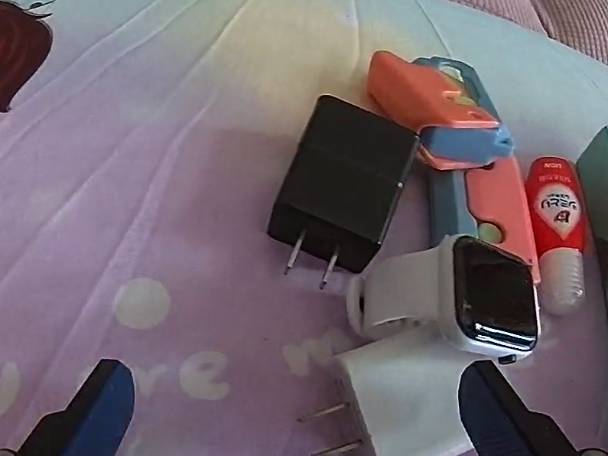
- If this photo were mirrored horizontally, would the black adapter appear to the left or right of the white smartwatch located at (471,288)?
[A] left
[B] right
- [B]
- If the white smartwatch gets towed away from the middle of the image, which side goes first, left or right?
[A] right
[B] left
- [A]
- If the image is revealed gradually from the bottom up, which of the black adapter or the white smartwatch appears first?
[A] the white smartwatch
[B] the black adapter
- [A]
